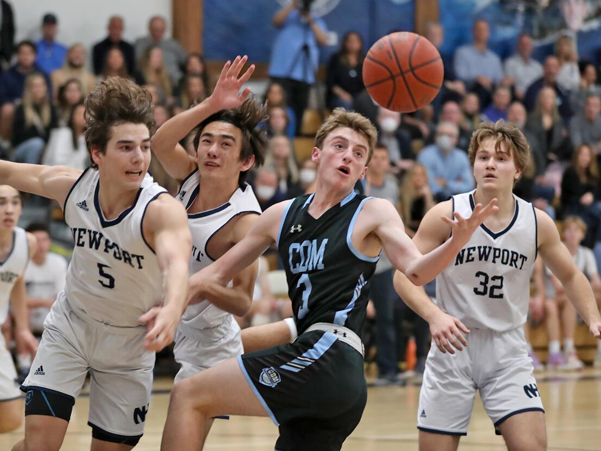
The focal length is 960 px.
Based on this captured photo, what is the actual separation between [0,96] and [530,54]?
915 cm

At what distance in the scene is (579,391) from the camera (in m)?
10.1

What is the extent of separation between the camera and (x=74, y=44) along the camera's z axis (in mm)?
12134

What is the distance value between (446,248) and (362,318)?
0.56 metres

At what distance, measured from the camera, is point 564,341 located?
40.4 ft

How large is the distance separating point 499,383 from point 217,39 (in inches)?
431

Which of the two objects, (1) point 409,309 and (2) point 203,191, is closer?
(2) point 203,191

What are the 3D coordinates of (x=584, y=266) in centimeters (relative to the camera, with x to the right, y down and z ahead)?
(369, 53, 1250)

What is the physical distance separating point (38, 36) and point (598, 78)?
8882mm

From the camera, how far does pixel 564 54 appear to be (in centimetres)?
1589

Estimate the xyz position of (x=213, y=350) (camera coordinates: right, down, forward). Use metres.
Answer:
(-0.47, 0.68, 5.25)

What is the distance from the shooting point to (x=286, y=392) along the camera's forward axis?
4062 millimetres

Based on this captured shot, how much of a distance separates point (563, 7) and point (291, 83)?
21.8 ft

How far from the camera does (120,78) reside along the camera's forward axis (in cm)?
470

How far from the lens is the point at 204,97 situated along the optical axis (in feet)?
39.6

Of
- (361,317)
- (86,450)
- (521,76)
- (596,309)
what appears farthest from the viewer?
(521,76)

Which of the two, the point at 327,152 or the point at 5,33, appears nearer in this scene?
the point at 327,152

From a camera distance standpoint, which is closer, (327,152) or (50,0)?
(327,152)

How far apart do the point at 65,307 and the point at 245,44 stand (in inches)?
430

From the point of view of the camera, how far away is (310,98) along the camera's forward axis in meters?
13.6

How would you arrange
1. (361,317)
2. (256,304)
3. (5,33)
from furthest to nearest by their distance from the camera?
(5,33) > (256,304) > (361,317)

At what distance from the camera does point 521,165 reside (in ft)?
16.7

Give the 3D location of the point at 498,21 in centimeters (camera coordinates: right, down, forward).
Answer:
(344, -355, 1677)
